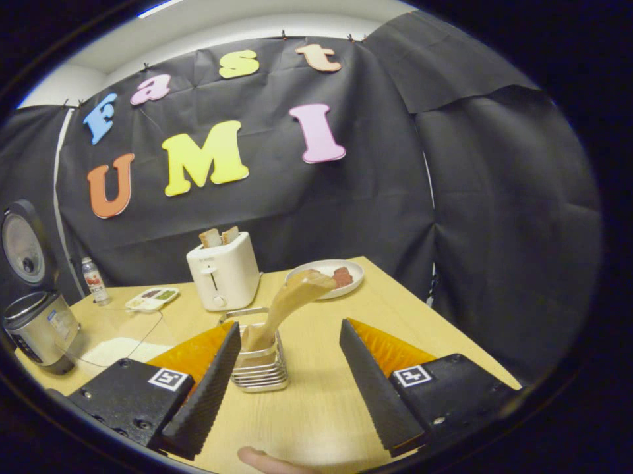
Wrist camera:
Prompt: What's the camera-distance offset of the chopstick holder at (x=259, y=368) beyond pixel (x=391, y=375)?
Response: Estimated 5.1 inches.

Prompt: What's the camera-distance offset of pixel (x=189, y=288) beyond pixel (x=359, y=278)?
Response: Estimated 3.9 inches.

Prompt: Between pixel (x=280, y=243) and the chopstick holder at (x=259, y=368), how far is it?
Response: The distance is about 23.4 inches.

